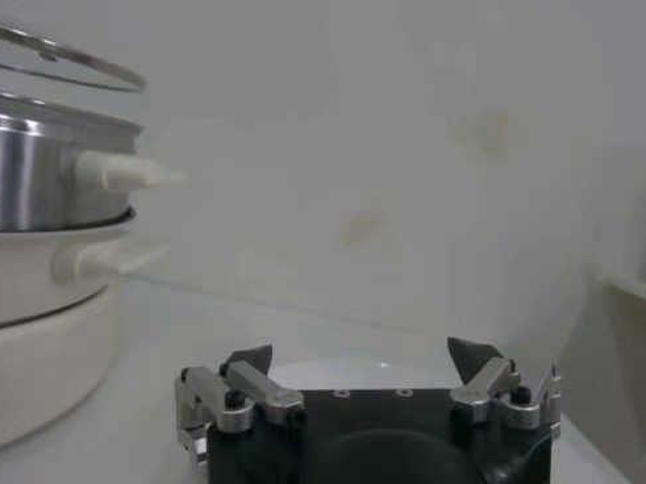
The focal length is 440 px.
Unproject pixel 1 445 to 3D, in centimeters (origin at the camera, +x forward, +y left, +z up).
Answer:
(27.8, 19.9, -12.6)

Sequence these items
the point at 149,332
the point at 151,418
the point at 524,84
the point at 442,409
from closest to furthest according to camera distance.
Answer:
1. the point at 442,409
2. the point at 151,418
3. the point at 149,332
4. the point at 524,84

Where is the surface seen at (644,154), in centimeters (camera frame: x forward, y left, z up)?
(61.6, -47.3, 12.9)

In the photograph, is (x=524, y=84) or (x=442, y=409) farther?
(x=524, y=84)

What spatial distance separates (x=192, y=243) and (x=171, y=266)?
0.04m

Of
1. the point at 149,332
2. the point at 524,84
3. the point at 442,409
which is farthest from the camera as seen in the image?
the point at 524,84

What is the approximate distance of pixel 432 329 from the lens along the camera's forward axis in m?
0.65

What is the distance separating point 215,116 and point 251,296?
257mm

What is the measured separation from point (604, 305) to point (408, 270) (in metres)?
0.32

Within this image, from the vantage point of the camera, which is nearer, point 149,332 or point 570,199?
point 149,332

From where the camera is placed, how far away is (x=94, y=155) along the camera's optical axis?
277mm

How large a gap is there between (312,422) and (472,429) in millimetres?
54

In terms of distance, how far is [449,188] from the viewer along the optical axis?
62.0cm

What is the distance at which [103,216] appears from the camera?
1.010ft

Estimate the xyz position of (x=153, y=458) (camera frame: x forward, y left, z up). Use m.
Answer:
(0.299, 0.115, -0.147)

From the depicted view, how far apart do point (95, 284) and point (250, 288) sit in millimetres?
319

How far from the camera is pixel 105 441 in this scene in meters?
0.31

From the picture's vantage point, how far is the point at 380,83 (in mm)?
596

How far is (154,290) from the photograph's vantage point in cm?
60.2

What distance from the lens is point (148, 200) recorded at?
620mm

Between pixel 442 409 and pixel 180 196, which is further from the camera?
pixel 180 196

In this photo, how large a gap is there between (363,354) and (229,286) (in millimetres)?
226

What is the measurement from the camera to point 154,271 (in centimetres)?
63.3
